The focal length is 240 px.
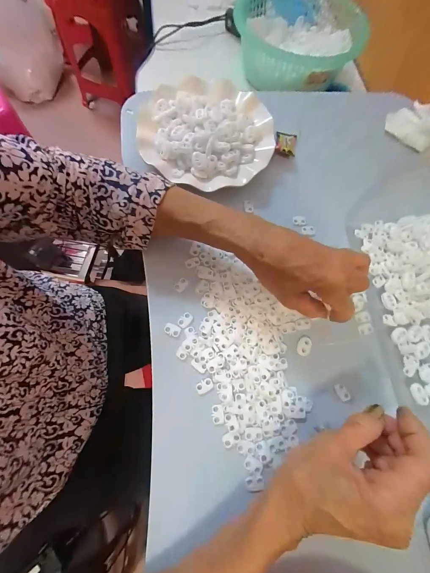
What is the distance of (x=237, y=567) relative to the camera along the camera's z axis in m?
0.17

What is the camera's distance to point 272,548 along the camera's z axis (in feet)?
0.56

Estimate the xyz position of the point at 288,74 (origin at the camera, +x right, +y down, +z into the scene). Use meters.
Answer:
(0.134, -0.389, 0.442)

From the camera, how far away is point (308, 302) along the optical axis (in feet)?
0.79

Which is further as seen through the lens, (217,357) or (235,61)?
(235,61)

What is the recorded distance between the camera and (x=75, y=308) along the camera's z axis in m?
0.38

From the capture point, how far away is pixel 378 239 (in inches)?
12.63

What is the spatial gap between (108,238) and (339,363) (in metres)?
0.31

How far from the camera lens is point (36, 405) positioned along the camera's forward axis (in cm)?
27.3

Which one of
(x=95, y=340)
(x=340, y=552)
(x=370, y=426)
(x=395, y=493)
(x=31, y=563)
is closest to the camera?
(x=395, y=493)

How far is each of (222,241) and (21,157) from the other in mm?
185

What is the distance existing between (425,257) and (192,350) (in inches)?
12.27

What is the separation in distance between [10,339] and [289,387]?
0.28m

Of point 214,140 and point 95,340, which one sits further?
point 95,340

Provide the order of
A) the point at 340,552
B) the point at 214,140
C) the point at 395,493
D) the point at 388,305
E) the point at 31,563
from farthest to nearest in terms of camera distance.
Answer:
1. the point at 31,563
2. the point at 214,140
3. the point at 388,305
4. the point at 340,552
5. the point at 395,493

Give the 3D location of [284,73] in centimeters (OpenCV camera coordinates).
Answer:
(12.8, -39.1, 44.2)

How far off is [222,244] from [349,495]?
0.22 metres

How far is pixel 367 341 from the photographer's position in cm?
28.7

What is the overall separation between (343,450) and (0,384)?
0.982 feet

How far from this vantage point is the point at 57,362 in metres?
0.29

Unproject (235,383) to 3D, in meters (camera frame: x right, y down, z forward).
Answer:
(0.022, 0.106, 0.263)

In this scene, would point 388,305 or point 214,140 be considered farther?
point 214,140

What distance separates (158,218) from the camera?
0.819 feet
